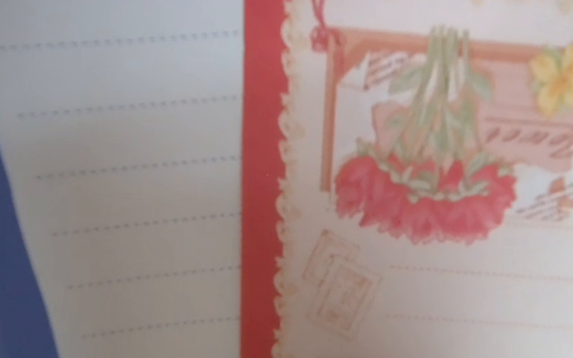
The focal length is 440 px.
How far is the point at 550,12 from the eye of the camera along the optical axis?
2.79 inches

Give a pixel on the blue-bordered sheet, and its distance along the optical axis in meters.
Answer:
(114, 202), 0.082 meters

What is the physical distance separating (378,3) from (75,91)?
50mm

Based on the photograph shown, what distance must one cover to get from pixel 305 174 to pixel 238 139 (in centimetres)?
1.3

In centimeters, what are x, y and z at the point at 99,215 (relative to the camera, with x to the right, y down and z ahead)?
(-3.2, 0.7, 8.3)

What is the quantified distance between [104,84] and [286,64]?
30 millimetres

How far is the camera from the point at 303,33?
2.99 inches

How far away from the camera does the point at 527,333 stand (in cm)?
7.5

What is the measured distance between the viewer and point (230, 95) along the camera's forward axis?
0.257ft

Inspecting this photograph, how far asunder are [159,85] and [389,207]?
42 millimetres

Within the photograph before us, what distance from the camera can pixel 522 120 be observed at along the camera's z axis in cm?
7.3

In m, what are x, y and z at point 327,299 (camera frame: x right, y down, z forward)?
(0.008, 0.021, 0.080)

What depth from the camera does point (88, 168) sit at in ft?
0.270

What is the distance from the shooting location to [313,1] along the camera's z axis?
75 mm

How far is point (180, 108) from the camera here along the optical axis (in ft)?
0.261
